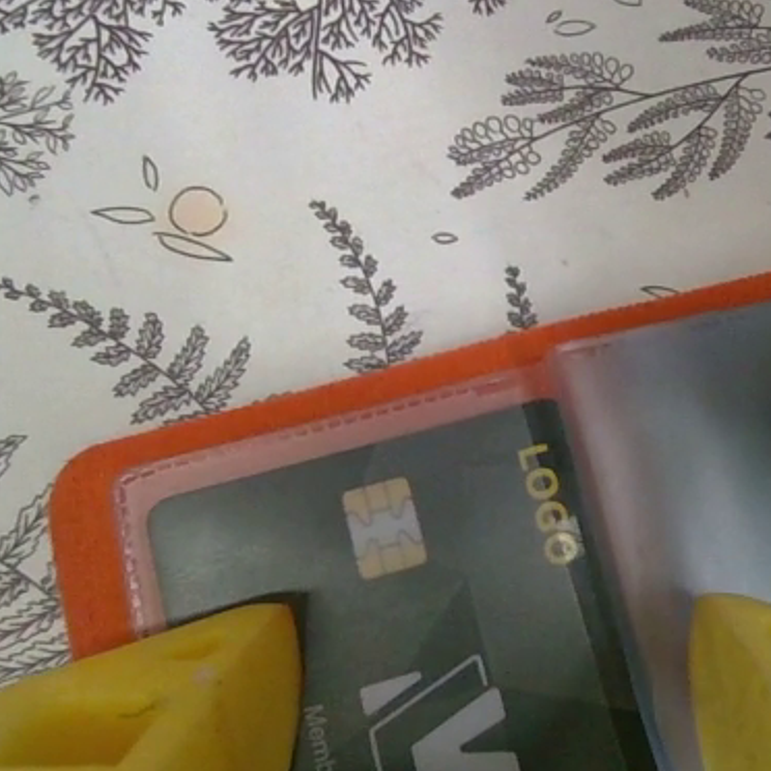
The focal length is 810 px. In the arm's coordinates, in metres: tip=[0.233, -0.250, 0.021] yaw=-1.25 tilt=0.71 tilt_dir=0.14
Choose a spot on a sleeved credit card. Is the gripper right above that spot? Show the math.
Sleeved credit card: at (473, 716)
Where the gripper would land: (487, 637)
Gap right in the image ≈ -0.002 m
Gap up in the image ≈ -0.009 m
Image right, in the arm's axes = (cos(yaw), sin(yaw)) = (cos(-1.25), sin(-1.25)) = (0.315, -0.949)
Image up, in the arm's axes = (-sin(yaw), cos(yaw)) = (0.949, 0.315)
Move = gap right × image right + gap up × image up = -0.002 × (0.315, -0.949) + (-0.009) × (0.949, 0.315) = (-0.009, -0.001) m
Target = tip + move = (0.233, -0.250) + (-0.009, -0.001) = (0.224, -0.251) m
Distance to move = √((-0.009)² + (-0.001)²) = 0.009 m
Lined up (within 0.02 m)? 0.009 < 0.02, so yes
